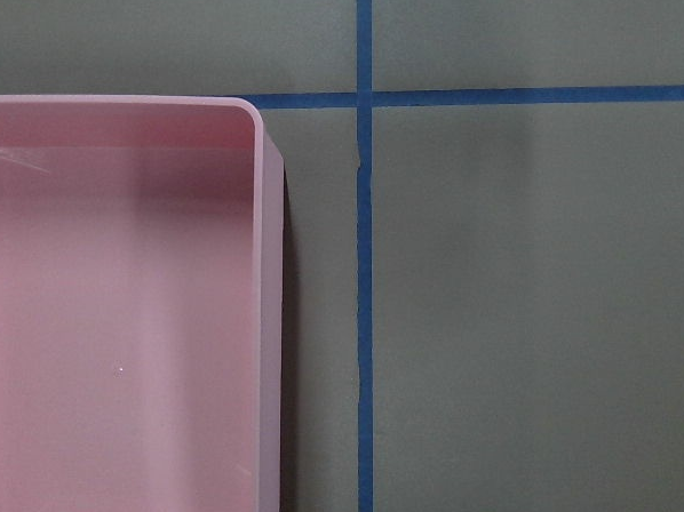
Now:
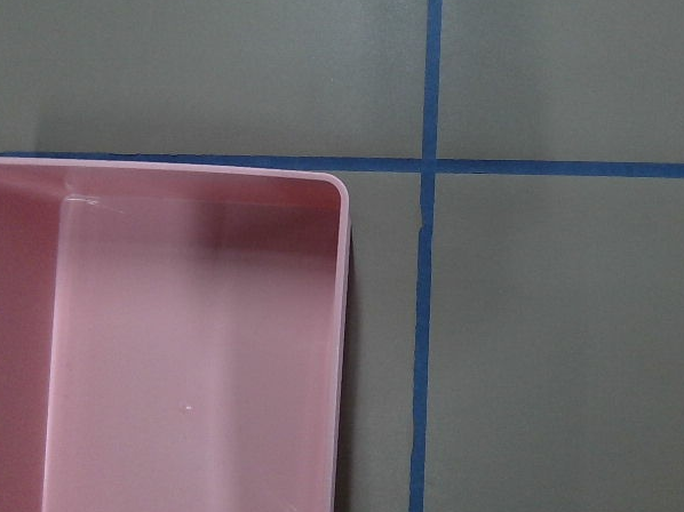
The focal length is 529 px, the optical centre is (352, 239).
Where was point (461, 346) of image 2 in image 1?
[406, 291]
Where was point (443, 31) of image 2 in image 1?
out of view
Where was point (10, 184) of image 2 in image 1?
out of view
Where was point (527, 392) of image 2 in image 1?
[476, 335]
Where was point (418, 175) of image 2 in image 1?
[353, 110]
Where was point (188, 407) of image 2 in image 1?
[120, 369]
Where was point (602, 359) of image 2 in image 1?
[552, 297]
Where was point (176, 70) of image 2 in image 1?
[85, 4]
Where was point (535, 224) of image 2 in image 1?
[479, 158]
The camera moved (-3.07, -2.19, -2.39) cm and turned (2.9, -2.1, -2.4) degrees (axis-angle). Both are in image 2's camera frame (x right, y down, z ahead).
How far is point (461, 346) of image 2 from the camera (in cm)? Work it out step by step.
Same point in image 1: (406, 291)
Lens distortion: small
Corrected for the turn = (406, 291) rotated by (-2.9, 2.1, 2.4) degrees = (423, 321)
Disparity in x = 423 - 461 = -38 px
Pixels from centre = 423 - 352 = 71 px
Depth = (focal length * move right - pixels from centre * move ahead) / disparity = (529 * (-3.07) - 71 * (-2.39)) / (-38) = (-1624.03 - (-169.69)) / (-38) = -1454.34 / (-38) = 38.3 cm
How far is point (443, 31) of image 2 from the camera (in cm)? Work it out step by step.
Same point in image 1: out of view, so can't triangulate
Depth: about 38.4 cm
